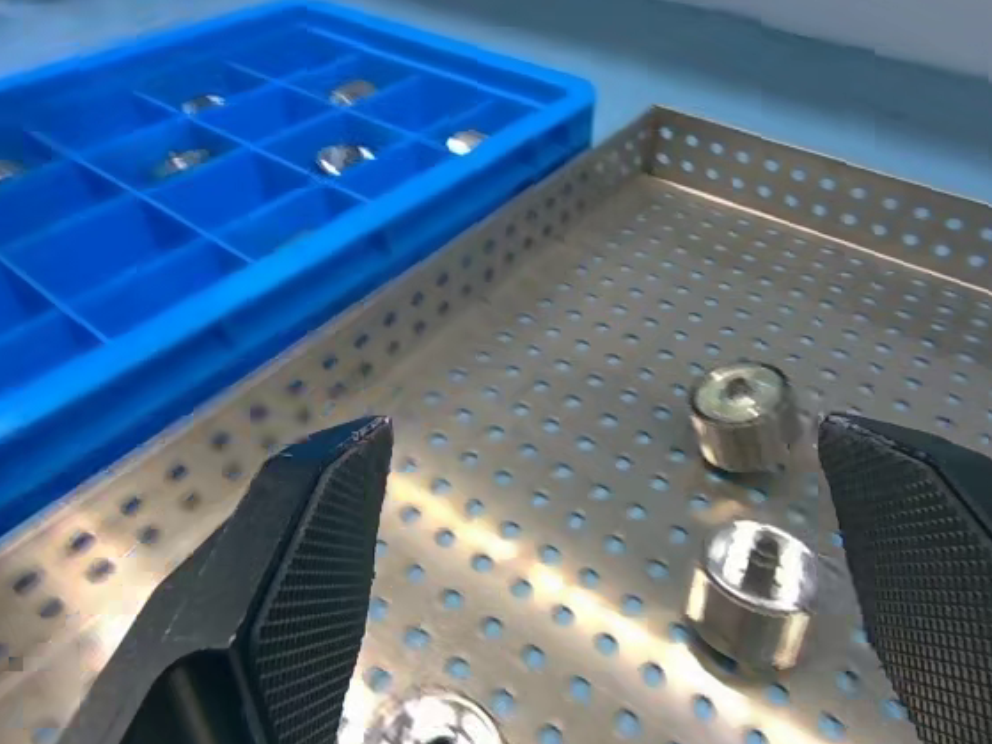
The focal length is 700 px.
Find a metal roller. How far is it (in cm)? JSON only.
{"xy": [744, 412], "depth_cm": 24.1}
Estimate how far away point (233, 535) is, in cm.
6.7
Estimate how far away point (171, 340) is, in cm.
22.4
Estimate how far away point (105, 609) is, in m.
0.208
